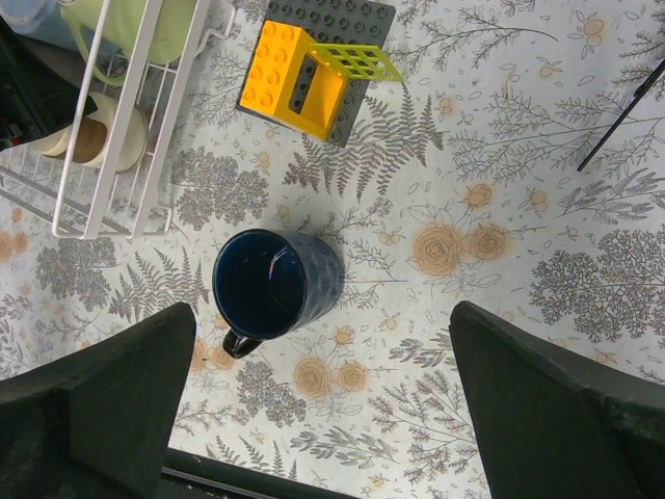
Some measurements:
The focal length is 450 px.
1. Is the surface at column 159, row 420 or is the surface at column 510, row 136 the farther one from the camera?
A) the surface at column 510, row 136
B) the surface at column 159, row 420
A) the surface at column 510, row 136
2. depth of the surface at column 50, row 57
A) 443 mm
B) 864 mm
A) 443 mm
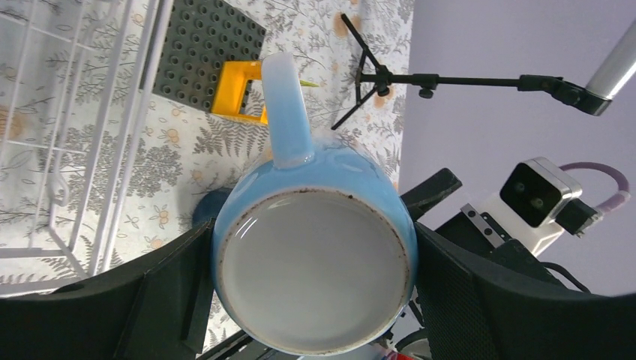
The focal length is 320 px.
3. Is the surface at column 519, row 291 or is the surface at column 381, row 154 the farther one from the camera?
A) the surface at column 519, row 291
B) the surface at column 381, row 154
B) the surface at column 381, row 154
4. depth of the surface at column 120, row 85
A) 318 mm
B) 177 mm
C) 572 mm
D) 1028 mm
A) 318 mm
